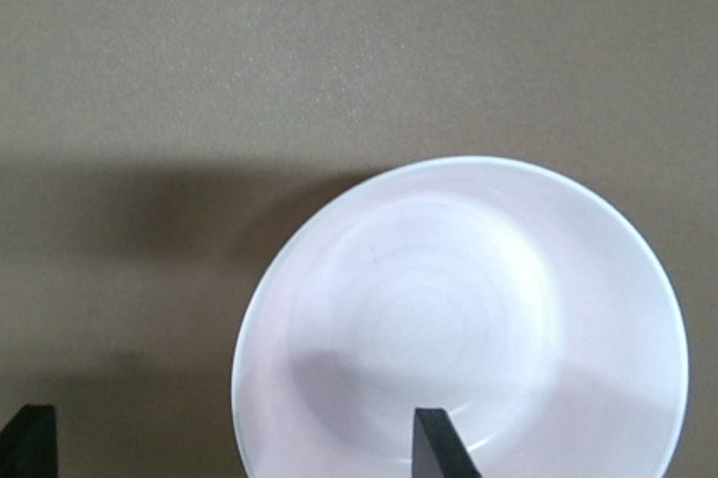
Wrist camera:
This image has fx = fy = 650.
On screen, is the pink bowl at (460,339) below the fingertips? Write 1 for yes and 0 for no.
0
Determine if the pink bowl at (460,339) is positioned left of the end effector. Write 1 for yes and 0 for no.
0
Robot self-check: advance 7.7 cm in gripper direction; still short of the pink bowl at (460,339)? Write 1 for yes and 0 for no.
0
